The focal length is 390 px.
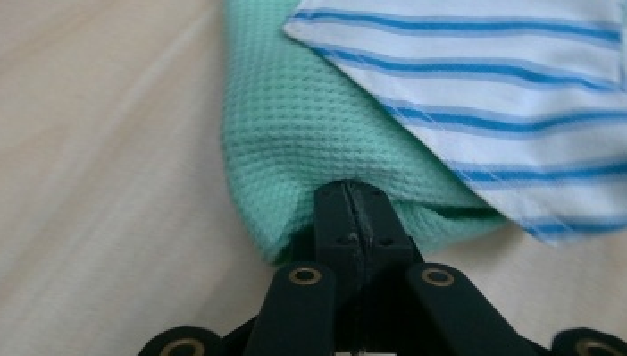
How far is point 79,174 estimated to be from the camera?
0.114 metres

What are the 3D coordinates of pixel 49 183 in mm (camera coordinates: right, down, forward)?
(-77, 2, 112)

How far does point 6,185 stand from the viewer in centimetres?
11.0

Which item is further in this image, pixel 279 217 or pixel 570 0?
pixel 570 0

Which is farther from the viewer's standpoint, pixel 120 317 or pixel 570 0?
pixel 570 0

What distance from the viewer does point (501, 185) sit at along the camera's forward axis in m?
0.093

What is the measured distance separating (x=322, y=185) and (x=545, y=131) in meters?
0.059

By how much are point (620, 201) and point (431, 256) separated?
48 mm

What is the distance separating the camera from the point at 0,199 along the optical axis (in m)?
0.109

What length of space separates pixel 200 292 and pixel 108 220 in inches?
1.34

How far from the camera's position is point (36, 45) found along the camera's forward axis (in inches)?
5.00

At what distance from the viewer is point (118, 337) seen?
100mm

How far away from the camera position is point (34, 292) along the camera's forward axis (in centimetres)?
10.2

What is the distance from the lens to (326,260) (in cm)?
7.7

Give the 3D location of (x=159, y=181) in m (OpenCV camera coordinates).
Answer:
(-0.046, 0.001, 0.116)

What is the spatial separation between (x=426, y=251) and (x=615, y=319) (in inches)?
2.78

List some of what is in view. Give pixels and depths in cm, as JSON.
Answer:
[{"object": "green waffle cloth", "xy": [309, 110], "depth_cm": 9.2}]

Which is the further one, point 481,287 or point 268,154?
point 481,287
